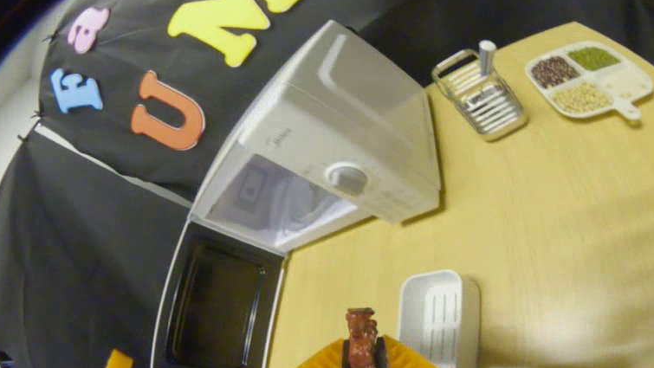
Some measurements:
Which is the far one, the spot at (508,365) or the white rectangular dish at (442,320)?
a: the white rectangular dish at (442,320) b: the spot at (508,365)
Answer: a
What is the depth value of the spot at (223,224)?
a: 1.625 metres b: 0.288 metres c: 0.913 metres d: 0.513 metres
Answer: d
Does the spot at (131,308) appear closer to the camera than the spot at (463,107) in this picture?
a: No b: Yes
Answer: a
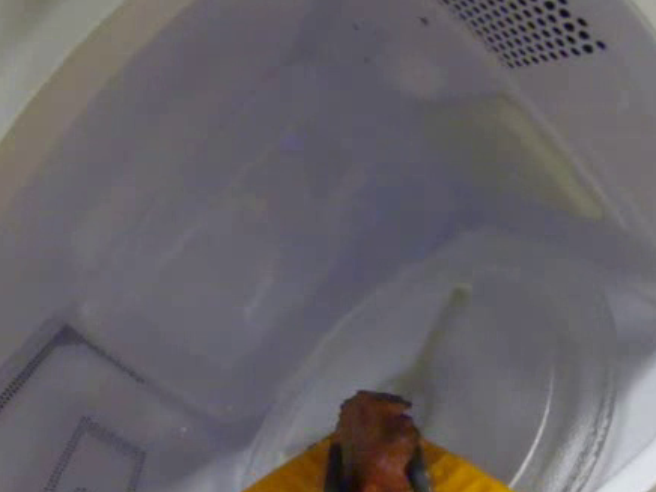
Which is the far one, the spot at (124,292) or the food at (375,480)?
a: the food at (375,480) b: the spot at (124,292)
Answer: b
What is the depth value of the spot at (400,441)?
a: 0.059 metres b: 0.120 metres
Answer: b
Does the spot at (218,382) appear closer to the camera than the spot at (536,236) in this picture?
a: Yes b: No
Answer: b
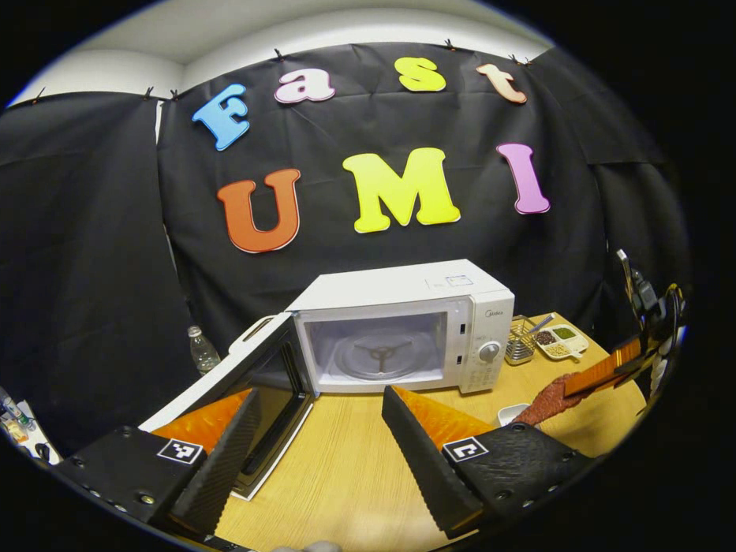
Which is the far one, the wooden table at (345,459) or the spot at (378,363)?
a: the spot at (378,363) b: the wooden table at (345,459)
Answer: a
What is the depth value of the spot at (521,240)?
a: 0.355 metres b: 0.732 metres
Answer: b
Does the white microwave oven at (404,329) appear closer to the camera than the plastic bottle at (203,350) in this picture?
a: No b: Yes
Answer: a
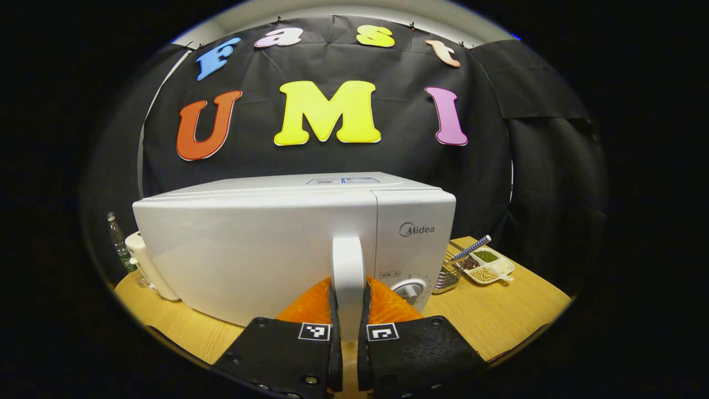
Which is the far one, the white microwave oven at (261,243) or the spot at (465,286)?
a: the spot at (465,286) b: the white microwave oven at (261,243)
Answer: a
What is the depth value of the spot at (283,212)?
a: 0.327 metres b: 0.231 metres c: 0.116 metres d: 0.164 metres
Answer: c
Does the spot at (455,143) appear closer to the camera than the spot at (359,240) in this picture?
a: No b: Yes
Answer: a
